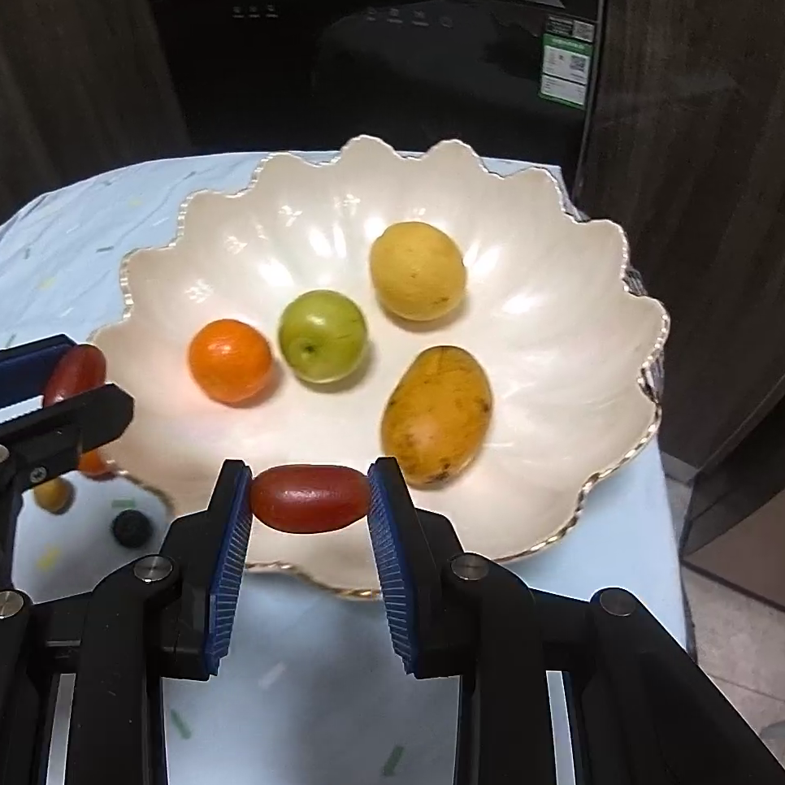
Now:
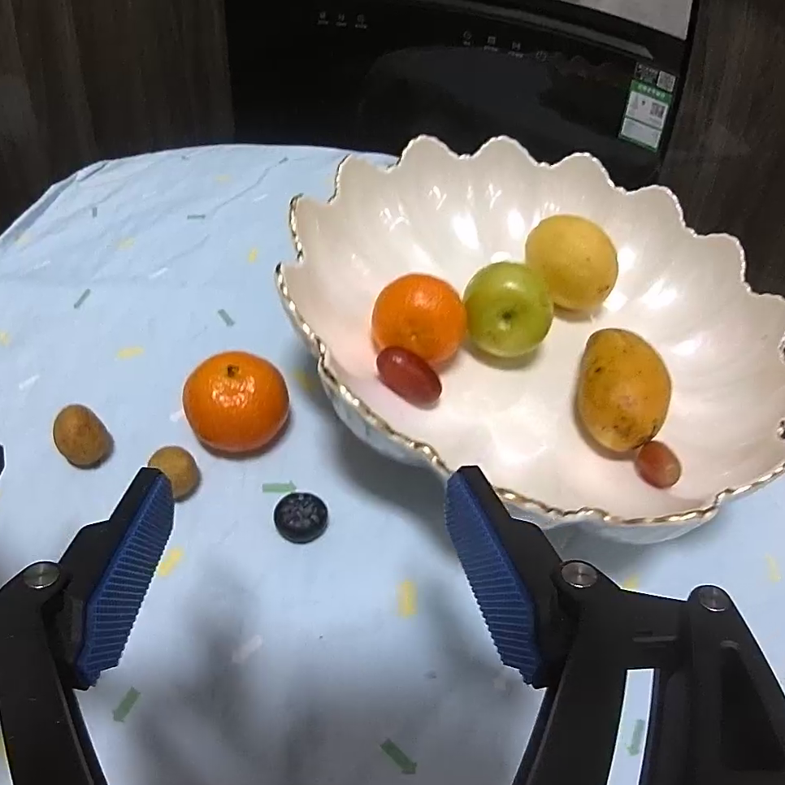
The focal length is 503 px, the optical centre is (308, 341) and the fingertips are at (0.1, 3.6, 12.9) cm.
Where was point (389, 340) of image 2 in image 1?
[202, 382]
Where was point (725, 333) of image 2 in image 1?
[588, 341]
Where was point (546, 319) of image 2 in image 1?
[352, 347]
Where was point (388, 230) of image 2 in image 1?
[233, 258]
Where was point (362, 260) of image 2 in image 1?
[204, 294]
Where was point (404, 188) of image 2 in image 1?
[257, 210]
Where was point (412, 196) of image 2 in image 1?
[267, 216]
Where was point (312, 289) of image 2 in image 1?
[137, 340]
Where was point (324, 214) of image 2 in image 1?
[160, 261]
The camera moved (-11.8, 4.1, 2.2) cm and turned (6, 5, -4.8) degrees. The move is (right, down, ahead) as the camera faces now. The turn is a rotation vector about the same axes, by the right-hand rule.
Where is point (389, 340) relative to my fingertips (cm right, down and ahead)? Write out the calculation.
Match in image 1: (202, 382)
Lens distortion: small
Without the rotation = (202, 382) rotated by (-6, -5, 4.8) degrees = (148, 426)
Shift in x = 148 - 389 = -241 px
Pixels from centre = 148 - 308 = -160 px
Depth = (focal length * move right - pixels from centre * move ahead) / shift = (503 * (-11.8) - (-160) * 2.2) / (-241) = (-5935.4 - (-352)) / (-241) = -5583.4 / (-241) = 23.2 cm
Right of the camera = (x - centre x) * depth / focal length = (389 - 308) * 23.2 / 503 = 3.7 cm
Down from the camera = (y - centre y) * depth / focal length = (340 - 341) * 23.2 / 503 = 0.0 cm
From the fingertips = (right, down, depth) - fingertips = (3.7, 0.0, 23.2) - (0.1, 3.6, 12.9) = (3.6, -3.6, 10.3) cm
If I closed now, would that point be between the fingertips? no
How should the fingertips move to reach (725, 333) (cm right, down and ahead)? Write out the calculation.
Match in image 1: (588, 341)
Lens distortion: too large to triangulate
Depth by eye: about 21.7 cm
Right of the camera: about 24.2 cm
Down from the camera: about -0.5 cm
From the fingertips = (right, down, depth) - fingertips = (24.2, -0.5, 21.7) - (0.1, 3.6, 12.9) = (24.1, -4.1, 8.8) cm
If I closed now, would that point be between the fingertips? no
